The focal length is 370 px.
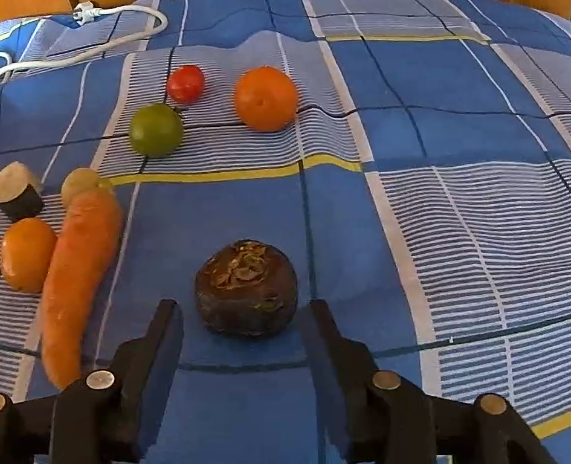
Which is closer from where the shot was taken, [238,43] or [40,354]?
[40,354]

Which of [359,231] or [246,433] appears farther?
[359,231]

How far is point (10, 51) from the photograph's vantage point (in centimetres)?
34.5

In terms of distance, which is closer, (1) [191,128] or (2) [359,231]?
(2) [359,231]

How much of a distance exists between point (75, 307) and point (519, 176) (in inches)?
9.73

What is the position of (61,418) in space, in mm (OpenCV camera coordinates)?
(-44, 39, 58)

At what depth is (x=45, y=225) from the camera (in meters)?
0.159

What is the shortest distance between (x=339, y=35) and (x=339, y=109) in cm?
11.2

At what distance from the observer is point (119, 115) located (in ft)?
0.809

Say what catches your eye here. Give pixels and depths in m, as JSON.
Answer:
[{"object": "matt checked cloth", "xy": [462, 163], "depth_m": 0.200}, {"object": "dark fruit", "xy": [248, 288], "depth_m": 0.137}]

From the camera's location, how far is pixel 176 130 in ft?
0.668

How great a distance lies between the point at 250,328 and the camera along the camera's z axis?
13.5cm

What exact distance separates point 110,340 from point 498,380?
164 mm

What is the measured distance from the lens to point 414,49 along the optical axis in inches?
10.91

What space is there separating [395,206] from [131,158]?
0.522ft

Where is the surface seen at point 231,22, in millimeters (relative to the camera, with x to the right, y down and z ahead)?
(-46, -195, 303)

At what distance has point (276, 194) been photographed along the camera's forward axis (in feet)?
0.628

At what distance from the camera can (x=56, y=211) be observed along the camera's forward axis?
0.193 metres
